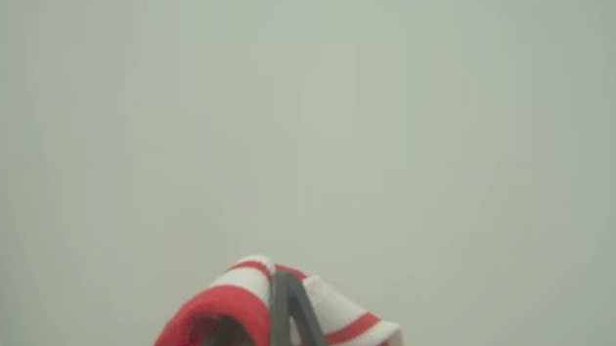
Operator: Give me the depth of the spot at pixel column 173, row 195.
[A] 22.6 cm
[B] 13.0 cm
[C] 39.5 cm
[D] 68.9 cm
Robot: [D] 68.9 cm
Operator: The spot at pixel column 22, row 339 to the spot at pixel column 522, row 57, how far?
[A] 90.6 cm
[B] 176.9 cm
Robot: [A] 90.6 cm
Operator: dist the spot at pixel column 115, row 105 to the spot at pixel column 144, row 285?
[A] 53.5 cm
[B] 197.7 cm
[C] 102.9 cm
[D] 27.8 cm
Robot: [D] 27.8 cm
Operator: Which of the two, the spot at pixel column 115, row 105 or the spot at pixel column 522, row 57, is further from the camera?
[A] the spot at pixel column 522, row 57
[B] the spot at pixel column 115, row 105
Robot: [B] the spot at pixel column 115, row 105
